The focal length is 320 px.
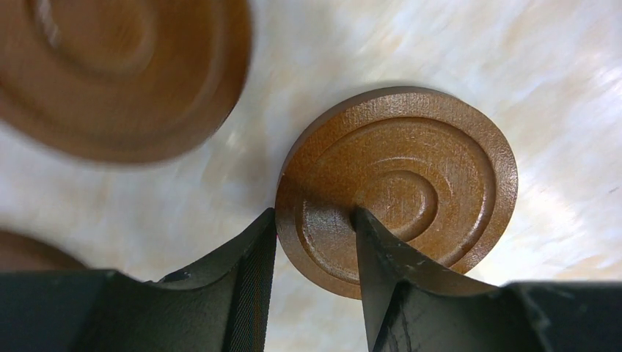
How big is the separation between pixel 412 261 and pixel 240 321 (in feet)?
0.152

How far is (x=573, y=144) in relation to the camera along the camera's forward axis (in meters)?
0.144

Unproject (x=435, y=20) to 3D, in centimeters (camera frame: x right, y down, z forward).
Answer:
(4.5, -5.8, 11.8)

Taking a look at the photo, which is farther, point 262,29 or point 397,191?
point 397,191

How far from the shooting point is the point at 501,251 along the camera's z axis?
17.2cm

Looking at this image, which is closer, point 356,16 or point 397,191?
point 356,16

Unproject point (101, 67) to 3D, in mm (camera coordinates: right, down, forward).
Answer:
(-78, -40, 114)

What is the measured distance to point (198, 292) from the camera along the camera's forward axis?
0.160ft

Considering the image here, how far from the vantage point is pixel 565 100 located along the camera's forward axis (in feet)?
0.441

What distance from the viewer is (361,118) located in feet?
0.412

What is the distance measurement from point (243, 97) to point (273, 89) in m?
0.013

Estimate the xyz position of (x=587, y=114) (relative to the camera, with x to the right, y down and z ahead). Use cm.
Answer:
(11.9, -2.7, 13.8)

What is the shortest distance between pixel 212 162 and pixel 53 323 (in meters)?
0.113

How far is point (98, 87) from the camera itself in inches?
4.58

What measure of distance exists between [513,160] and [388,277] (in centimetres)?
9.7

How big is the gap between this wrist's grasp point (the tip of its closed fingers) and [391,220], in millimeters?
35

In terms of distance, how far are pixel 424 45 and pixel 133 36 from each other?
0.107m

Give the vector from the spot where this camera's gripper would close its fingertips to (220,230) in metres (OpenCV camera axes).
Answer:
(-0.047, 0.008, 0.007)

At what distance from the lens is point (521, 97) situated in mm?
133

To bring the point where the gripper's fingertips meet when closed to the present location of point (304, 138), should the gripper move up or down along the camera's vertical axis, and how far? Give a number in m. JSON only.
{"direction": "up", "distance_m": 0.035}

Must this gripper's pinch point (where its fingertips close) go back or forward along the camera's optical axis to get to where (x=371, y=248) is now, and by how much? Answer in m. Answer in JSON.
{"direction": "back", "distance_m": 0.048}

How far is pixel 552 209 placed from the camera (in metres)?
0.161

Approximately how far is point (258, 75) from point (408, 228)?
0.313 feet

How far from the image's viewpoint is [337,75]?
0.125 metres
